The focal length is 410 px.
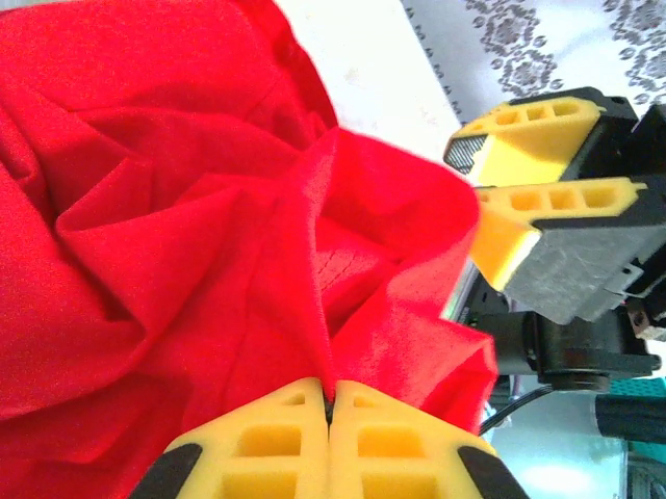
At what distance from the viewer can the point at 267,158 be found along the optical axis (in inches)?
9.04

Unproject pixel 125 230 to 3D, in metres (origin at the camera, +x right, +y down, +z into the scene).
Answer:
(-0.078, -0.009, 0.158)

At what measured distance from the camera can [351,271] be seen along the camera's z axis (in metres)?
0.147

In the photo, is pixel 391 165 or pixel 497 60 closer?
pixel 391 165

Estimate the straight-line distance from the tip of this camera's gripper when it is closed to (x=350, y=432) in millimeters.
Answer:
26

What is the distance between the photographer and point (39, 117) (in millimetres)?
157

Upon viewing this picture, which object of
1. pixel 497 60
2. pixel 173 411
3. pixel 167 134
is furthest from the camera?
pixel 497 60

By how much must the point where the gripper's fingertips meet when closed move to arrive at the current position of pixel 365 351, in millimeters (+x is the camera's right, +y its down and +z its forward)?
(10, -6, 22)

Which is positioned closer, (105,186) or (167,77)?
(105,186)

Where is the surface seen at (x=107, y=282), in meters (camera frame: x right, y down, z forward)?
(-0.084, 0.011, 0.157)

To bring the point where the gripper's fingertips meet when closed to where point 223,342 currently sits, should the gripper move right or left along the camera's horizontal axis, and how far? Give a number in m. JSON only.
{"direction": "left", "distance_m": 0.043}

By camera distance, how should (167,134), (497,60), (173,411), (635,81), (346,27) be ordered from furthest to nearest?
(497,60), (635,81), (346,27), (167,134), (173,411)

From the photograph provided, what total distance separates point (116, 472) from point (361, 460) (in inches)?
5.70

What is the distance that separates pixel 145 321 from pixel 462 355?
0.397ft

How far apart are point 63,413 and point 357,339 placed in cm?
12.0

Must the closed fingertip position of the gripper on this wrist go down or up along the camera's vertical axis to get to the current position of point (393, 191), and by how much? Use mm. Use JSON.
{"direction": "up", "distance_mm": 58}

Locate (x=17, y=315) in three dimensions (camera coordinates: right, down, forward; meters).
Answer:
(-0.108, 0.022, 0.142)

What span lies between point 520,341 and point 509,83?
14.63 inches

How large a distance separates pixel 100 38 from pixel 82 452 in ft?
0.581

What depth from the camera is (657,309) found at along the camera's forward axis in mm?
150

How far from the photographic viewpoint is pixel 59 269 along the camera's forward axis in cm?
15.1

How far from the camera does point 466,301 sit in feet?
1.468

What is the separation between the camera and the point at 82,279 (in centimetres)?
15.7

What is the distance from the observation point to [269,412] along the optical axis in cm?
7.5

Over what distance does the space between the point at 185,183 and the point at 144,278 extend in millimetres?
58

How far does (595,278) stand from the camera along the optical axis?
5.75 inches

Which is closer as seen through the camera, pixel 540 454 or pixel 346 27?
pixel 346 27
